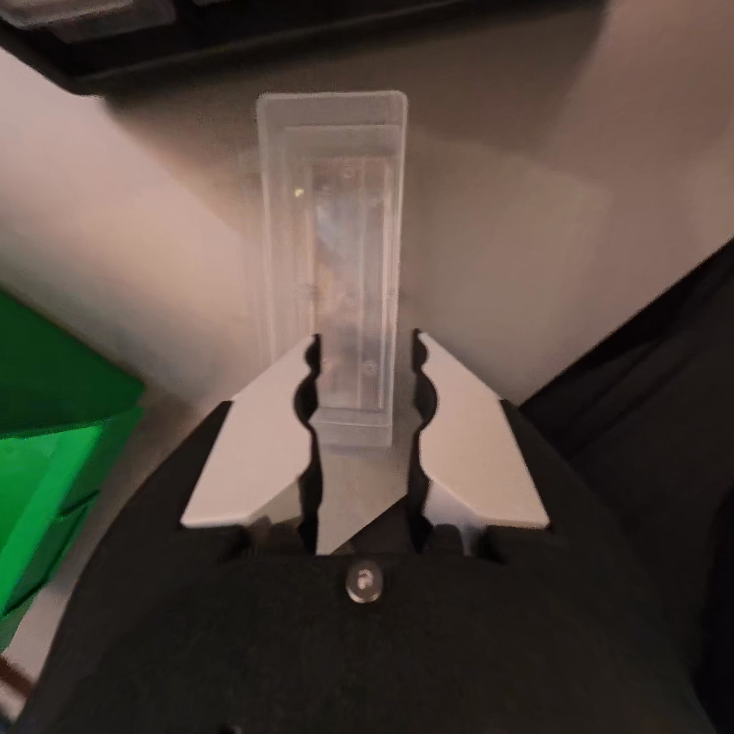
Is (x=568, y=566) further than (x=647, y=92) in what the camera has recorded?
No

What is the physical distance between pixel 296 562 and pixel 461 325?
146 millimetres

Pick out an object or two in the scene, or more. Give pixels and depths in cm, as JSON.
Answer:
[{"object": "black cabinet", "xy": [238, 36], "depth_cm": 13.4}, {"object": "green bin", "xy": [55, 429], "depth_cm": 12.3}, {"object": "grey table", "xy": [119, 222], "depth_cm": 17.0}]

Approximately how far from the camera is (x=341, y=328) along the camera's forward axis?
173 millimetres

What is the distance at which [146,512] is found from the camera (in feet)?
0.206

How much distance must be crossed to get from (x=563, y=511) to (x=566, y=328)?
13.4 cm

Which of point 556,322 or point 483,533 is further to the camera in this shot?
point 556,322

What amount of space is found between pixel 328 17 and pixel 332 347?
0.477 ft

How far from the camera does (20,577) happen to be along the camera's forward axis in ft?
0.521

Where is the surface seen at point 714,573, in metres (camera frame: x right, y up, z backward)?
(0.195, -0.116, -0.173)

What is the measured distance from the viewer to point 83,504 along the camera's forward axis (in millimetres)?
166

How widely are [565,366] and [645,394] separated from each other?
49 mm

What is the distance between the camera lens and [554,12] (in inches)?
5.54

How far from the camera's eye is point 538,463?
7.3 centimetres

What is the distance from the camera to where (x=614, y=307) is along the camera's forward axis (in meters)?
0.163

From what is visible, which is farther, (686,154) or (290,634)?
(686,154)

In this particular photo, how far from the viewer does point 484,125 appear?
15.1 centimetres

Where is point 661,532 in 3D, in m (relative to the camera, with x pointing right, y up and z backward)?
(0.173, -0.097, -0.181)
